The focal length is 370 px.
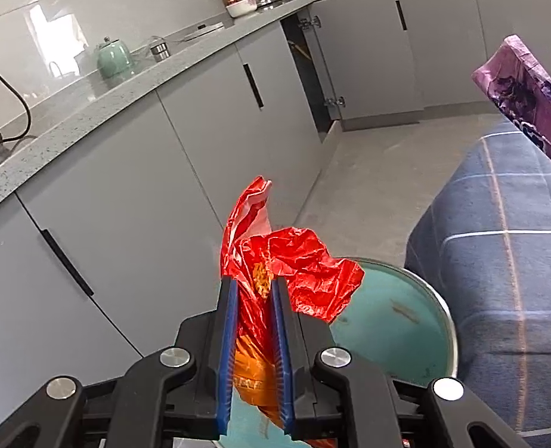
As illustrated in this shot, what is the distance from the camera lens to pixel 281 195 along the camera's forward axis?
1.26m

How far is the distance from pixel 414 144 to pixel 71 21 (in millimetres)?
1586

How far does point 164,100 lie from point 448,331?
721 mm

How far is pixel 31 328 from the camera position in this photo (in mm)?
482

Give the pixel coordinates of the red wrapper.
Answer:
(285,271)

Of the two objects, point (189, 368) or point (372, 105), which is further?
point (372, 105)

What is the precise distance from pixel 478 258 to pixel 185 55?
761mm

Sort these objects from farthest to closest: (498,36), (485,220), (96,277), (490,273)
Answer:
(498,36), (96,277), (485,220), (490,273)

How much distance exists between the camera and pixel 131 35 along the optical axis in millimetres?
1326

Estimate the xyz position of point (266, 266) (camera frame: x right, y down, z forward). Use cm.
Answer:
(-0.3, 1.6, 13.6)

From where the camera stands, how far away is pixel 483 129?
154.6 cm

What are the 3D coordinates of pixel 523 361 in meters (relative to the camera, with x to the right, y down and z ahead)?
(0.163, 0.092, 0.188)

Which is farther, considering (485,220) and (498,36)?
(498,36)

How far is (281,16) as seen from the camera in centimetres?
125.4

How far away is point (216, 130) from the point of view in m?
0.93

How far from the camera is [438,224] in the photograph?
0.35 m

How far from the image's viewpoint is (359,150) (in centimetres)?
177.7

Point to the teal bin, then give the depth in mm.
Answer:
(423, 330), 308 mm

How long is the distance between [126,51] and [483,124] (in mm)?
1657
